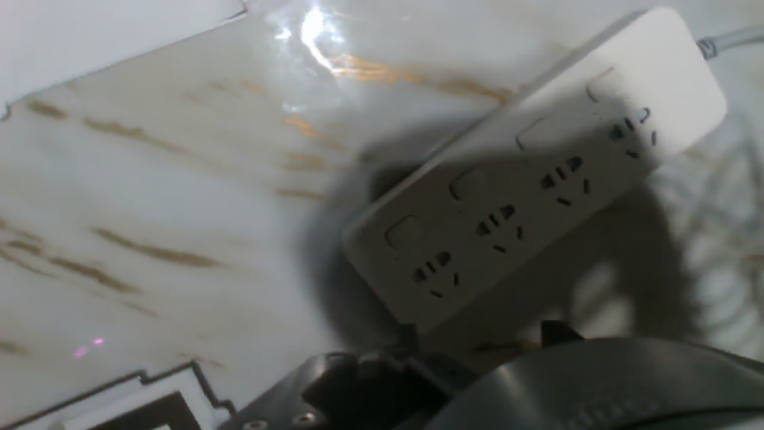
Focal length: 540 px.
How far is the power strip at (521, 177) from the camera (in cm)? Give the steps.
Actual size ~ 20.7 cm
Edge pixels: (370, 285), (699, 51)
Size in pixels = sqrt((699 - 370)**2 + (285 - 51)**2) = 404 px
Depth = focal length * actual size / size in pixels = 540 * 20.7 / 404 = 27.7 cm
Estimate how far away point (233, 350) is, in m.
0.322
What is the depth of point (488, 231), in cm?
28.8
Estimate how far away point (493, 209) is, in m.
0.286
